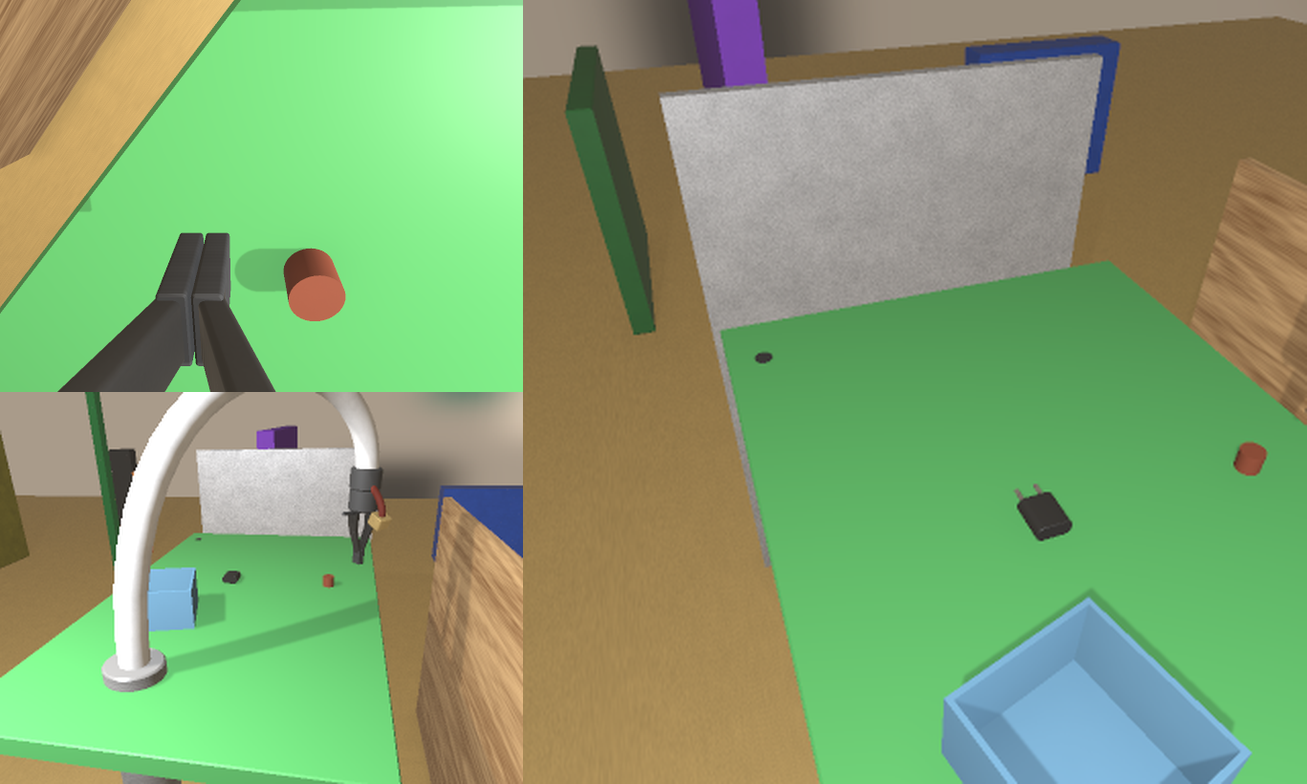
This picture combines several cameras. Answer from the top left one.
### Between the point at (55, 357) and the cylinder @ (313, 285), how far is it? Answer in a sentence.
The real-world distance between the cylinder @ (313, 285) and the point at (55, 357) is approximately 14.7 centimeters.

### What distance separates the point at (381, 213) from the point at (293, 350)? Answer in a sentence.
As the crow flies, the point at (381, 213) to the point at (293, 350) is 8.9 centimeters.

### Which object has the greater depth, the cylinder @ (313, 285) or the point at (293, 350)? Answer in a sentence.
Between the point at (293, 350) and the cylinder @ (313, 285), the one that lies farther from the camera is the point at (293, 350).

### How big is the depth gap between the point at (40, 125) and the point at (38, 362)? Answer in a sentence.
Taking the point at (38, 362) as the reference, the point at (40, 125) is farther away by 50.0 centimeters.

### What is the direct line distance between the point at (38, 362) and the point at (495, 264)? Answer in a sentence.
The estimated distance from the point at (495, 264) to the point at (38, 362) is 24.1 centimeters.

